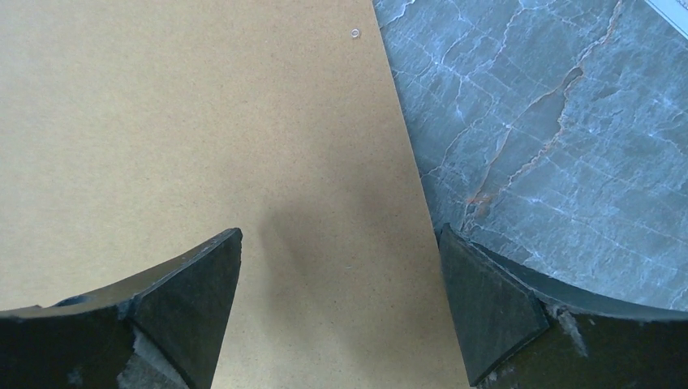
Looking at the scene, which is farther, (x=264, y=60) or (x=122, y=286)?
(x=264, y=60)

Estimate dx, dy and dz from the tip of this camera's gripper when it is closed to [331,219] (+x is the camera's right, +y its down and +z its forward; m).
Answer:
(-0.003, -0.006, 0.013)

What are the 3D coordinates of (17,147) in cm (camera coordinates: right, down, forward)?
(-20.8, -3.1, 22.2)

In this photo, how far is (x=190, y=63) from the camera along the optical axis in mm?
191

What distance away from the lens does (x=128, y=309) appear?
0.232 feet

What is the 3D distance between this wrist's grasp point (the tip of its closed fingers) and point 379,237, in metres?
0.020

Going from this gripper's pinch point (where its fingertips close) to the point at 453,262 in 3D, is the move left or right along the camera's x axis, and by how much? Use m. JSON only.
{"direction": "right", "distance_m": 0.042}

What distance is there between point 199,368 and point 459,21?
175 mm

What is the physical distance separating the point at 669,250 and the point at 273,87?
0.180 m

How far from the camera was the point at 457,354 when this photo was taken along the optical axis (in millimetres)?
142

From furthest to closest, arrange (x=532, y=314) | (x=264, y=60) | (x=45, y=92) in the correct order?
(x=45, y=92) → (x=264, y=60) → (x=532, y=314)

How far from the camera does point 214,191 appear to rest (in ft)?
0.588

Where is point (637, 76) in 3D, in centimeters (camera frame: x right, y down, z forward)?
(11.8, -4.8, 13.9)

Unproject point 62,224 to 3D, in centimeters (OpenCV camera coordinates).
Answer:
(-16.5, 1.7, 20.5)

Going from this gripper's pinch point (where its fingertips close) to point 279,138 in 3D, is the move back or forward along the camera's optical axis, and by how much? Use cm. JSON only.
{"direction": "forward", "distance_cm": 2.5}

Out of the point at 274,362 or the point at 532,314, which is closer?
the point at 532,314

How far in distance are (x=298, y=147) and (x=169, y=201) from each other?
7.7 cm

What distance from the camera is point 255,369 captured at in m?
0.162

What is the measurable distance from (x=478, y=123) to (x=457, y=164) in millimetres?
21

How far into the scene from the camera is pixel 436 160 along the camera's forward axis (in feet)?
0.515

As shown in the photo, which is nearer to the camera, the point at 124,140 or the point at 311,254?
the point at 311,254

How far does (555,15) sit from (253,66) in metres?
0.142

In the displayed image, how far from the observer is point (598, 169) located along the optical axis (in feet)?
0.456

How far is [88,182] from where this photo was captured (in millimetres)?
203

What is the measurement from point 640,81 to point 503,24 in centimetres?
5.9

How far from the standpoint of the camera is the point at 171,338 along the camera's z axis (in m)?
0.088

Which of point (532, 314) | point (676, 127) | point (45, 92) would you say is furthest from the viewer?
point (45, 92)
